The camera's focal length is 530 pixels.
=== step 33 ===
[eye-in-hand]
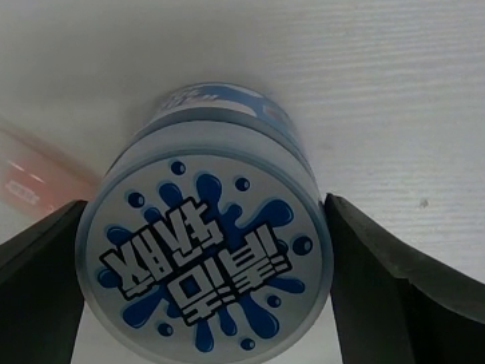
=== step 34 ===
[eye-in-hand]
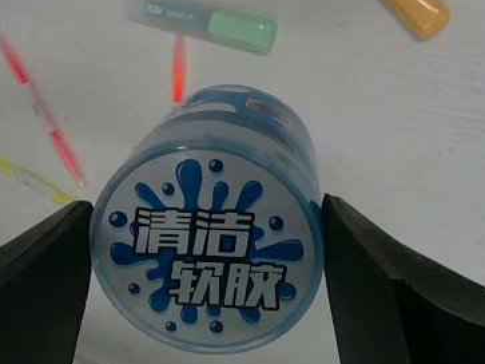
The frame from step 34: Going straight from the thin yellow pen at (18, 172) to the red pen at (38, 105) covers 2.7 inches.
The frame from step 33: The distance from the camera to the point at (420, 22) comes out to 7.4 inches.
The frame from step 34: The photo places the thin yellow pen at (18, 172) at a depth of 18.4 inches.
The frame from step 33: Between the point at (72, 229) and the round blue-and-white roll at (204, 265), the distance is 1.3 inches.
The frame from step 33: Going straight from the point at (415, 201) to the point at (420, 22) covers 2.8 inches.
